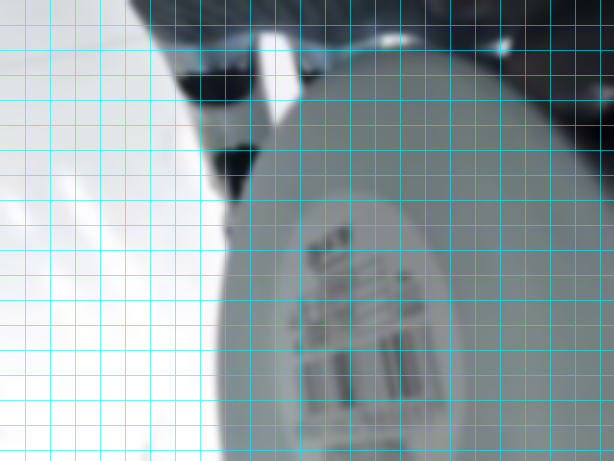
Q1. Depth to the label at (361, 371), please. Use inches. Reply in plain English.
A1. It's about 3.2 inches away.

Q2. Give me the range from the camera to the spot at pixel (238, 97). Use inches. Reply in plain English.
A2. Its depth is about 4.7 inches.

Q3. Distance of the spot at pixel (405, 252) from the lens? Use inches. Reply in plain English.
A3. Maybe 2.9 inches.

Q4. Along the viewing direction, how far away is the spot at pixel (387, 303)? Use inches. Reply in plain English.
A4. Close to 3.1 inches.

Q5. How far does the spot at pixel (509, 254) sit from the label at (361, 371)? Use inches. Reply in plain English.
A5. They're about 1.2 inches apart.

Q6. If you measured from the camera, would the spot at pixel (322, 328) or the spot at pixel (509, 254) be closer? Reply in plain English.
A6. the spot at pixel (509, 254)

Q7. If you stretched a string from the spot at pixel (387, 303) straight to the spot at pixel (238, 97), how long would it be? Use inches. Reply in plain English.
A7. Estimated: 2.4 inches.

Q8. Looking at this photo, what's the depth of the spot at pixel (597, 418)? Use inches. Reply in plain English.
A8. I'd say 2.2 inches.

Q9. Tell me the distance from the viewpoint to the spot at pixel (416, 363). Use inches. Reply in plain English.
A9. I'd estimate 2.9 inches.

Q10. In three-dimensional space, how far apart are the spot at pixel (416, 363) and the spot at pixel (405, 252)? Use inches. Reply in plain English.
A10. approx 0.6 inches

